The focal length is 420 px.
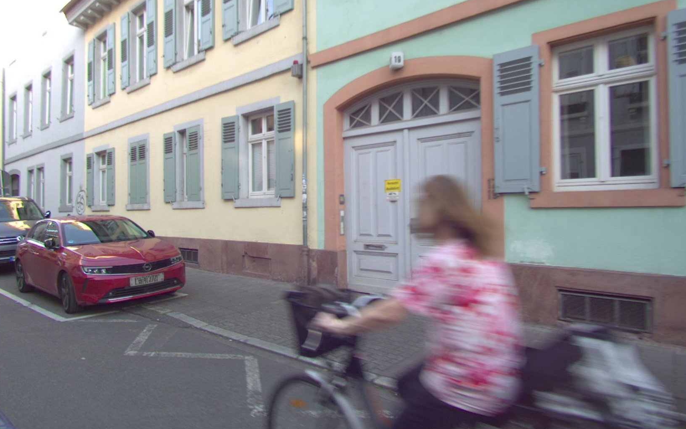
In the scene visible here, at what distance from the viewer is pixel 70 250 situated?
20.7ft

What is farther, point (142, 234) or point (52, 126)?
point (52, 126)

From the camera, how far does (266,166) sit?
28.2 feet

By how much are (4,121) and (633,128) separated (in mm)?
27212

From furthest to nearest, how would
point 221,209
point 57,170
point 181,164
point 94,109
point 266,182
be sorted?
point 57,170 > point 94,109 > point 181,164 > point 221,209 > point 266,182

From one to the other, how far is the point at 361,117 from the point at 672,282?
4628mm

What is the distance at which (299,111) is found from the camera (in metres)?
7.70

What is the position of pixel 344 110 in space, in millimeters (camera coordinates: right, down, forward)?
(19, -1769, 7282)

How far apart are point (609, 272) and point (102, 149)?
14.1 m

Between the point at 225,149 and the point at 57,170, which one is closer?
the point at 225,149

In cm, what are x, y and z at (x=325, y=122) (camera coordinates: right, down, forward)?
(-32, -158, 729)

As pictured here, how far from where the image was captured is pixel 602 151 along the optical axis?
500 centimetres

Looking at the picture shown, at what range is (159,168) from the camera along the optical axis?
1099cm

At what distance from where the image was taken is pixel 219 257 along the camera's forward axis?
921cm

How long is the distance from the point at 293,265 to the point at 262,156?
250 cm

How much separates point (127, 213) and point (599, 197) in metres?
11.9

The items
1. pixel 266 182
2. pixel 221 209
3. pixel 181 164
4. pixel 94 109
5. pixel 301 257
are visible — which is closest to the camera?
pixel 301 257

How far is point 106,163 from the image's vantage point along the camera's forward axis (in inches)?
535

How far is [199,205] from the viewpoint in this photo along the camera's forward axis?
9.73m

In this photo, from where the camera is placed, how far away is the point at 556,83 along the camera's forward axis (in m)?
5.26

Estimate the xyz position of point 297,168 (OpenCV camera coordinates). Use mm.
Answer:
(-856, -831, 7726)

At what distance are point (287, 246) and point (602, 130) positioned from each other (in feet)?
17.2

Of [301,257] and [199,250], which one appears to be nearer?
[301,257]
